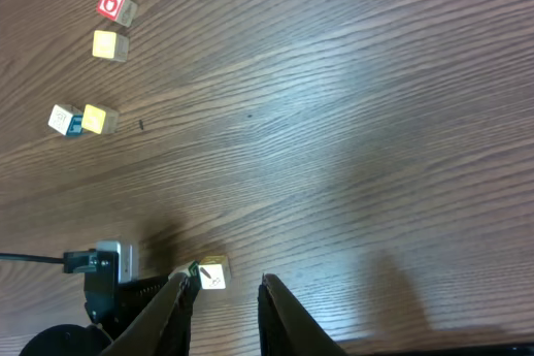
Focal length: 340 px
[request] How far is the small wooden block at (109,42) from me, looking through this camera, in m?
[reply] The small wooden block at (109,42) sits 0.392 m from the camera.
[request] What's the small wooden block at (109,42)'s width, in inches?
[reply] To fit around the small wooden block at (109,42), the fingers should spread 1.6 in.
